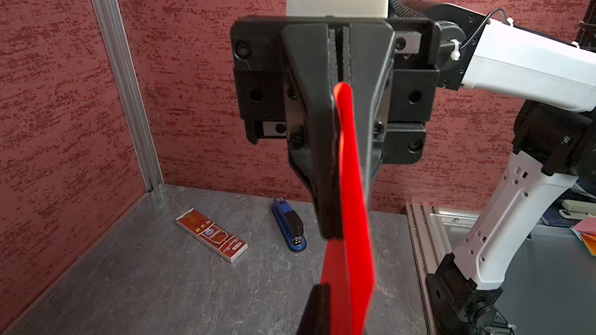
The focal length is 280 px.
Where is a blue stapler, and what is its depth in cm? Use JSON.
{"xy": [290, 229], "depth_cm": 64.4}
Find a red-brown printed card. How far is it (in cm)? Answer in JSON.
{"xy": [211, 235], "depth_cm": 64.6}
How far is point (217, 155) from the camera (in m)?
0.78
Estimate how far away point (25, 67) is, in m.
0.49
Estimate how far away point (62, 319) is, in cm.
48.7
